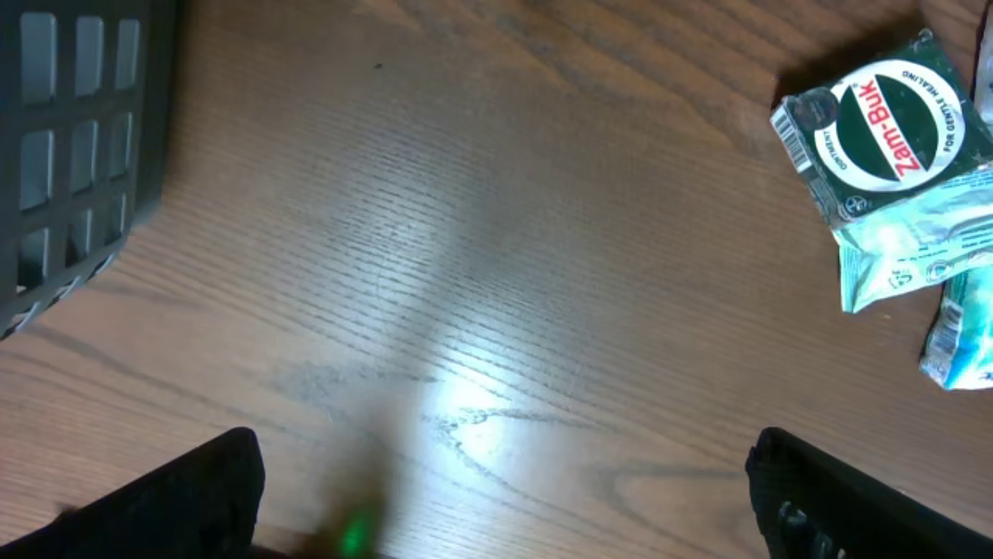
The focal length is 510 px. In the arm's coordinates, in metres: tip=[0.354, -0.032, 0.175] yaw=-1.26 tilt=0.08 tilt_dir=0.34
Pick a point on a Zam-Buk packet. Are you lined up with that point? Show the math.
Zam-Buk packet: pixel (885, 137)
Going straight down, the gripper lands at: (499, 214)
Error right in the image ≈ 0.167 m
Error up in the image ≈ 0.047 m
Image right, in the arm's axes = (cos(yaw), sin(yaw)) = (cos(-1.26), sin(-1.26)) = (0.306, -0.952)
Image up, in the arm's axes = (-sin(yaw), cos(yaw)) = (0.952, 0.306)
Move = error right * image right + error up * image up = 0.167 * (0.306, -0.952) + 0.047 * (0.952, 0.306) = (0.096, -0.145) m
Goal = tip + move = (0.354, -0.032) + (0.096, -0.145) = (0.450, -0.177) m
Distance to move = sqrt(0.096^2 + (-0.145)^2) = 0.174 m
Lined up (within 0.02 m)? 0.174 >= 0.02, so no
